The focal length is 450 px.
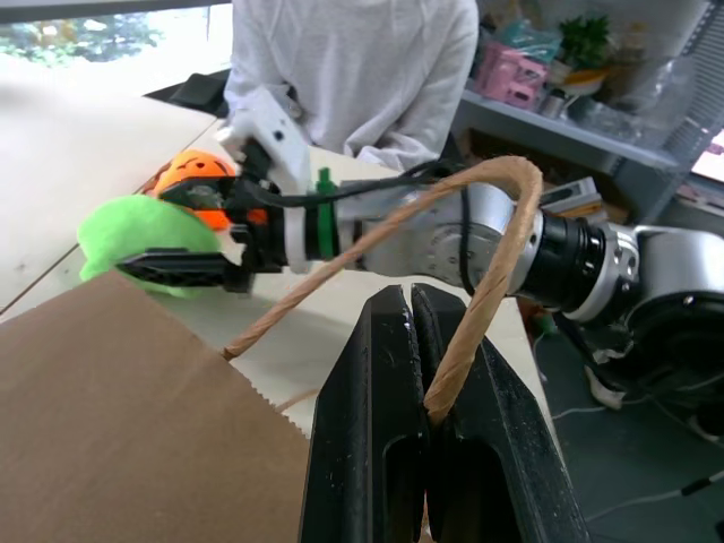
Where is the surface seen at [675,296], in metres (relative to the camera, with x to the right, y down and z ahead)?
(0.181, 0.015, 0.254)

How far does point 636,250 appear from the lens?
10.99 inches

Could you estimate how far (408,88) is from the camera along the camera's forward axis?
81.5 centimetres

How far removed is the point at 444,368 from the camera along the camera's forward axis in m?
0.062

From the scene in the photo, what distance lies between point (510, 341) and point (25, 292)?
0.394 meters

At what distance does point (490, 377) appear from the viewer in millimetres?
64

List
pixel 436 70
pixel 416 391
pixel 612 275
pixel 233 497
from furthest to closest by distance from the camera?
1. pixel 436 70
2. pixel 612 275
3. pixel 233 497
4. pixel 416 391

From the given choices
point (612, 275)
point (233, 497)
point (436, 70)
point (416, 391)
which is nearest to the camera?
point (416, 391)

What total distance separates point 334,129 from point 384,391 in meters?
0.863

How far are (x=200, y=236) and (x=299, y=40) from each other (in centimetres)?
59.9

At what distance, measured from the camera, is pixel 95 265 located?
0.310 meters

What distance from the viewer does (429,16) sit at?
0.748m

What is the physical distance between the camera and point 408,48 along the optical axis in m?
0.774

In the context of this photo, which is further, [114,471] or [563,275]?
[563,275]

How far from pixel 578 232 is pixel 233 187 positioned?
223 mm

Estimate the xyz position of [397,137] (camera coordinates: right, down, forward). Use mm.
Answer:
(71, -257, 864)

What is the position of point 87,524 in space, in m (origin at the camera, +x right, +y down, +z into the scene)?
(-0.055, 0.052, 0.089)

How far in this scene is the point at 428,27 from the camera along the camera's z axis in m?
0.756

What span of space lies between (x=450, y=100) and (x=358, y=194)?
2.151 feet

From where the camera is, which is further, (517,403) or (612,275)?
(612,275)

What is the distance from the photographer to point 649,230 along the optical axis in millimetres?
293

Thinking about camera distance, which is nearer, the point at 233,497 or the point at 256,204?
the point at 233,497

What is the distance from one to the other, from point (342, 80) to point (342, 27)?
0.087 metres
